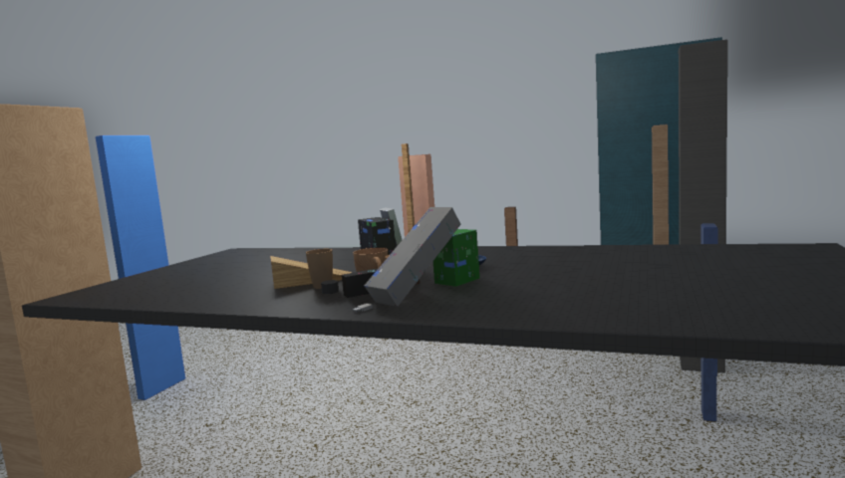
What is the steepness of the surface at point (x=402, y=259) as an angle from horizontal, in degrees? About 32°.
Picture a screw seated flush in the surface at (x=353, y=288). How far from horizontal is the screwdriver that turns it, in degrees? About 0°.
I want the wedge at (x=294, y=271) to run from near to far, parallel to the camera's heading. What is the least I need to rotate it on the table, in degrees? About 75°.
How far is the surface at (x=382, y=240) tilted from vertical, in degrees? About 0°.
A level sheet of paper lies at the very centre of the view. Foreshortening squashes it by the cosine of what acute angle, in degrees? About 81°.
